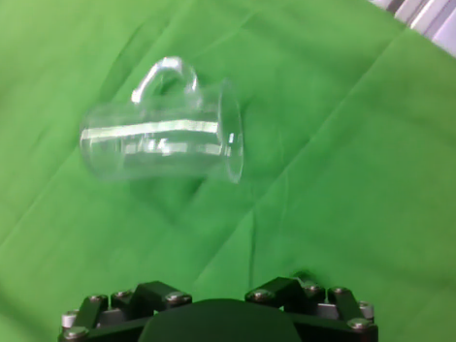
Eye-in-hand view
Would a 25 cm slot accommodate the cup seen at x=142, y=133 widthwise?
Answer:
Yes.
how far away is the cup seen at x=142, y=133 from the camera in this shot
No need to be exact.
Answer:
41 cm, roughly.
